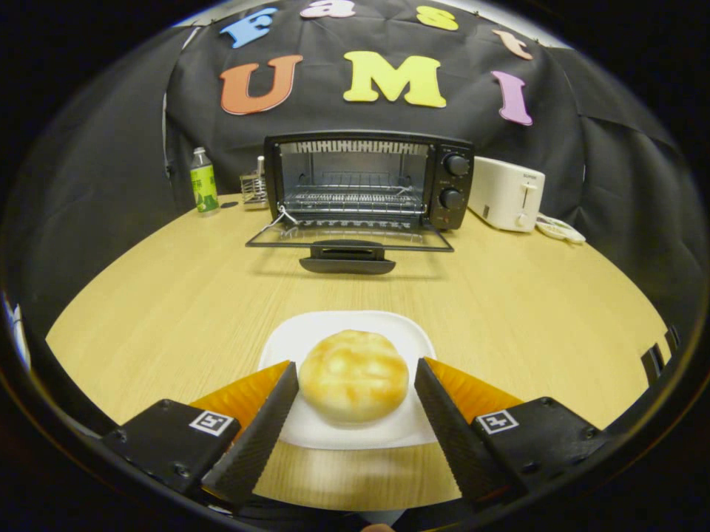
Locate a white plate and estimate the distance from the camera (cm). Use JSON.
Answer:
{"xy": [292, 340], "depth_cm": 20.0}

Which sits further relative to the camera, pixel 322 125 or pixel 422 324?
pixel 322 125

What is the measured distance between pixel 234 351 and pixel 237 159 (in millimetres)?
768

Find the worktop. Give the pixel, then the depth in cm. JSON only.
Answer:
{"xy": [174, 295], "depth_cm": 25.7}

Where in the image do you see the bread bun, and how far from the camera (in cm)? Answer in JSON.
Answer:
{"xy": [353, 374], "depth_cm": 12.4}

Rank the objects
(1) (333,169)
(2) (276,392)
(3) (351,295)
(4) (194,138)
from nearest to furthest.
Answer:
(2) (276,392), (3) (351,295), (1) (333,169), (4) (194,138)

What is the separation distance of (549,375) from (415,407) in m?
0.140

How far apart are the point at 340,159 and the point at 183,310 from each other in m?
0.514

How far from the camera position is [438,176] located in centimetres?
34.3

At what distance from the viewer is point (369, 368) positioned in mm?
128

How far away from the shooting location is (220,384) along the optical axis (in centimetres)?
15.6

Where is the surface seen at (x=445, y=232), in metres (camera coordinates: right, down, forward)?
(0.166, -0.072, 0.422)

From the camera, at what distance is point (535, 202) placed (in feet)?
1.288

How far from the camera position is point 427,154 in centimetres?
33.3

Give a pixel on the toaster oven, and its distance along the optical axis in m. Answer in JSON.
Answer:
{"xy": [368, 179], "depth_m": 0.567}

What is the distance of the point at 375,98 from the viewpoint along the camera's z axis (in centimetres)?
59.8

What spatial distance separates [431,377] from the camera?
4.48 inches

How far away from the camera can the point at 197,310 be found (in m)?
0.235

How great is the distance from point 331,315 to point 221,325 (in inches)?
4.65

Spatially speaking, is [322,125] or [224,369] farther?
[322,125]

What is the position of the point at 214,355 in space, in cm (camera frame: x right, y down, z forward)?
(-13.2, 9.3, 18.3)
